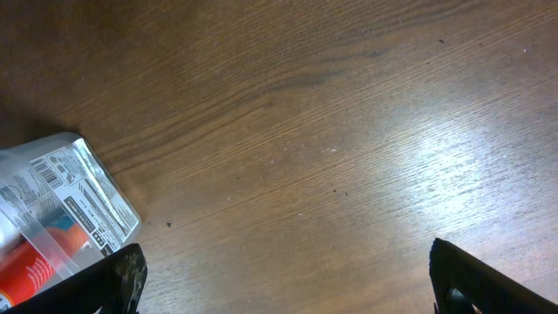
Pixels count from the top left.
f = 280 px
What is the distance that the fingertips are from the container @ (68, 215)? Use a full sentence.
The distance separating the container @ (68, 215) from the fingertips is 177 millimeters.
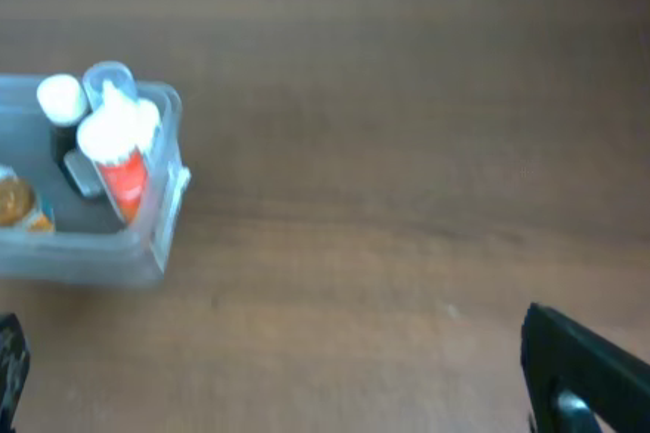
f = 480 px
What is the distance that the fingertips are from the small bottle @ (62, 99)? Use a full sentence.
The distance separating the small bottle @ (62, 99) from the fingertips is 284 millimeters.
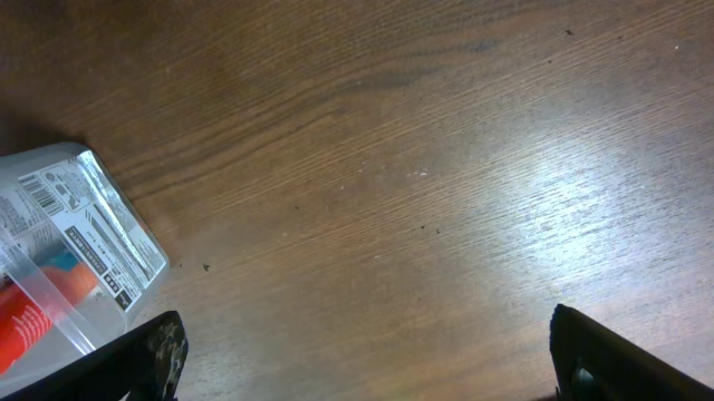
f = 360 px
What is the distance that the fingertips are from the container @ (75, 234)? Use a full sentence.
The distance separating the container @ (75, 234) from the fingertips is 182 millimeters.
